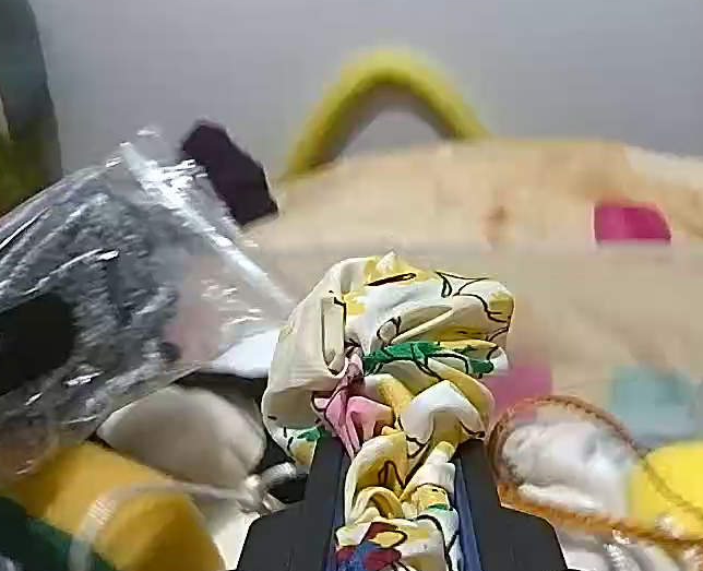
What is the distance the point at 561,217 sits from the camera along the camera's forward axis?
68.1 centimetres

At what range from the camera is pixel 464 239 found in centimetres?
62.8

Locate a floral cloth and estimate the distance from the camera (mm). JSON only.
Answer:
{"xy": [400, 382], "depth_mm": 122}

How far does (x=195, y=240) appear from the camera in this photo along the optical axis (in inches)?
6.86

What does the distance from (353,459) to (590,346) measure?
152 millimetres

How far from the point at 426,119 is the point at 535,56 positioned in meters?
0.285

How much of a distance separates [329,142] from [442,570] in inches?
59.78

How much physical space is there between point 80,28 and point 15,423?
5.433 ft

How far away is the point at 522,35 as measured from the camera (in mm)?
1345

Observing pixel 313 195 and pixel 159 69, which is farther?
pixel 159 69

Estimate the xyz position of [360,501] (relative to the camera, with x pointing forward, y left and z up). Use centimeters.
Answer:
(10.2, -0.1, -3.4)

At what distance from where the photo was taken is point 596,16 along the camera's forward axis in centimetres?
128.6

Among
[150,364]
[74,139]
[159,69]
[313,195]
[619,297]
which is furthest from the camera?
[74,139]

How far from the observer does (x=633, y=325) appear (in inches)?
8.91

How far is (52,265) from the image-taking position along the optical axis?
0.510ft

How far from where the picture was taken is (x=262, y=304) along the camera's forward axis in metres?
0.177

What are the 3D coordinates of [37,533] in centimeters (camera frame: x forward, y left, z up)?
(12.8, 6.8, -5.3)

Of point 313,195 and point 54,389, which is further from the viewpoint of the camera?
point 313,195
